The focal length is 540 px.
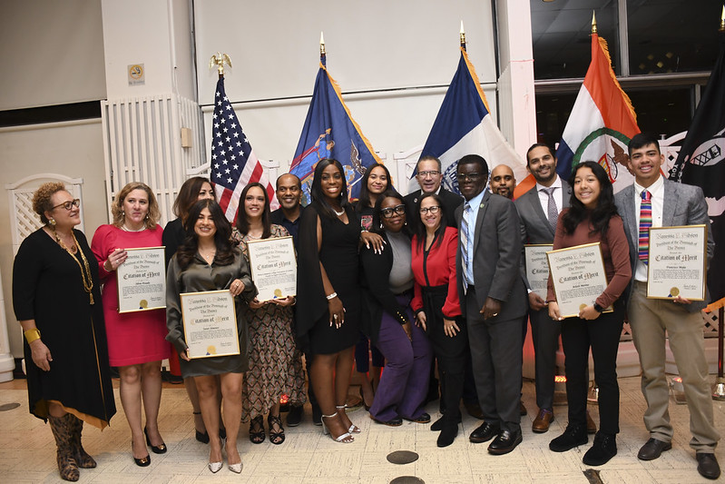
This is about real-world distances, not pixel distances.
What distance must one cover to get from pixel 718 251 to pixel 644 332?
4.26ft

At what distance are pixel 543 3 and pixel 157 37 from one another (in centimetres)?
397

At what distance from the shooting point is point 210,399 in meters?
3.14

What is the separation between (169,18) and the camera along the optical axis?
541 centimetres

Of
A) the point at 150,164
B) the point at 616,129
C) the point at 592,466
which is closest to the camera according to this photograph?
the point at 592,466

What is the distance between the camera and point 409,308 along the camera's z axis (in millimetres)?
3652

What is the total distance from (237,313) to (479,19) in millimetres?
4086

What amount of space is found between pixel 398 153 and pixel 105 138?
2.97 metres

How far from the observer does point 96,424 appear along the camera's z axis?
125 inches

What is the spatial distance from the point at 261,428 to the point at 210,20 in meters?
4.36

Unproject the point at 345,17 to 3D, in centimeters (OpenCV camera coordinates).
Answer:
(-18, -235, 570)

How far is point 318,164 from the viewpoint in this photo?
134 inches

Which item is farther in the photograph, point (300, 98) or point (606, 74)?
point (300, 98)

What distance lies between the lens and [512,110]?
5.09m

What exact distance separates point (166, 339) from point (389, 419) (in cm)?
157

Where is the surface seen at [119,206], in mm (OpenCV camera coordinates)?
(-1472, -214, 3297)

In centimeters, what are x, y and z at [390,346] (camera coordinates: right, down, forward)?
(18, 68, 354)

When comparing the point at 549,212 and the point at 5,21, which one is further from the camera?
the point at 5,21

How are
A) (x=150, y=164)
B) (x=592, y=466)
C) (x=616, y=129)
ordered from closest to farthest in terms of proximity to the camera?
(x=592, y=466)
(x=616, y=129)
(x=150, y=164)

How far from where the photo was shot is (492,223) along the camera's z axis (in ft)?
10.4

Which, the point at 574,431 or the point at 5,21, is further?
the point at 5,21

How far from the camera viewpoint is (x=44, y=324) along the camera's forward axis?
3068 millimetres

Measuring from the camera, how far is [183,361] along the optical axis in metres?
3.10
